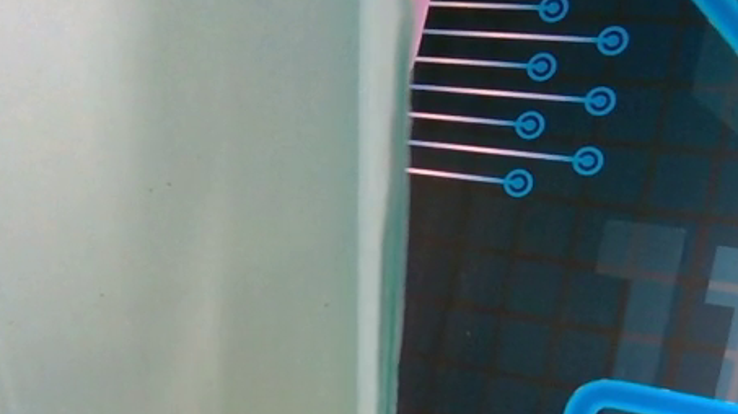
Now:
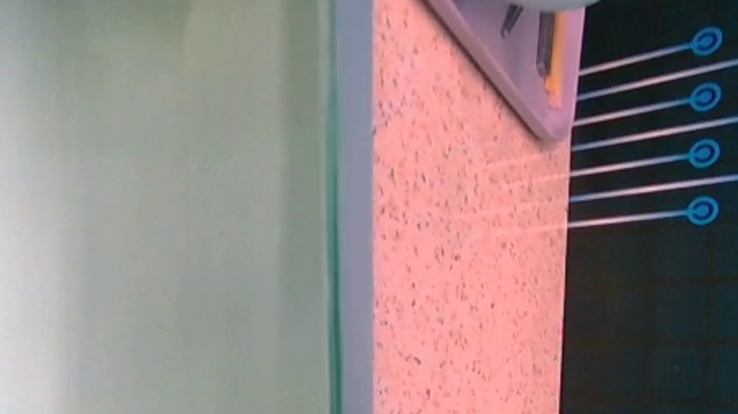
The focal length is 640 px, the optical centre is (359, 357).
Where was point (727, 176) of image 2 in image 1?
[545, 154]
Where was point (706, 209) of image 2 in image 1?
[521, 182]
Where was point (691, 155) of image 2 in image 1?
[518, 124]
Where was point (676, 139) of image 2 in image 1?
[508, 103]
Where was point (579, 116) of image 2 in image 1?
[423, 52]
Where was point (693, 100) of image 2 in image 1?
[530, 66]
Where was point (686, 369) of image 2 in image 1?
[477, 335]
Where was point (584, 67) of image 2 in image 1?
out of view
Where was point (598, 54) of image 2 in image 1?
out of view
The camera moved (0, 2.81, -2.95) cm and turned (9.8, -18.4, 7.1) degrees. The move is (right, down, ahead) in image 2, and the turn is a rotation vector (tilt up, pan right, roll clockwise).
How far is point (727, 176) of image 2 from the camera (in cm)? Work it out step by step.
Same point in image 1: (545, 154)
Lens distortion: small
Without the rotation = (545, 154) rotated by (-9.8, 18.4, -7.1) degrees = (760, 211)
Shift in y = 211 - 176 = 35 px
Pixels from centre = 211 - 357 = -146 px
Depth = (focal length * move down - pixels from centre * move ahead) / shift = (640 * 2.81 - (-146) * (-2.95)) / 35 = (1798.4 - 430.7) / 35 = 1367.7 / 35 = 39.1 cm
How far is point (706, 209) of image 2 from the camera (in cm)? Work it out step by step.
Same point in image 1: (521, 182)
Lens distortion: small
Without the rotation = (521, 182) rotated by (-9.8, 18.4, -7.1) degrees = (737, 246)
Shift in y = 246 - 209 = 37 px
Pixels from centre = 246 - 357 = -111 px
Depth = (focal length * move down - pixels from centre * move ahead) / shift = (640 * 2.81 - (-111) * (-2.95)) / 37 = (1798.4 - 327.45) / 37 = 1470.95 / 37 = 39.8 cm
